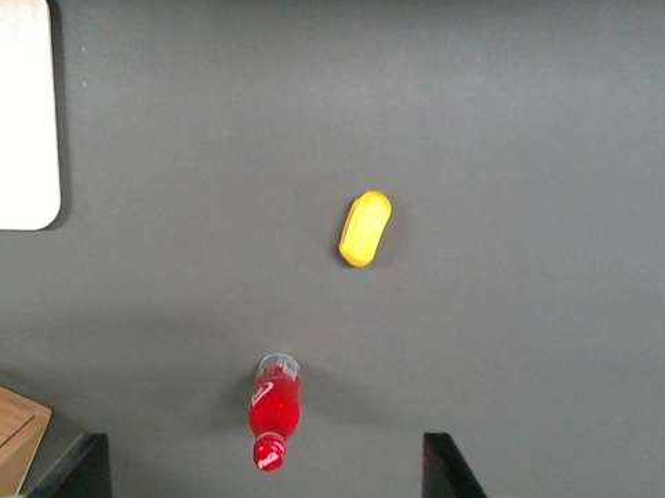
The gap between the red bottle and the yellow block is 134 millimetres.
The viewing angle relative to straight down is 11 deg.
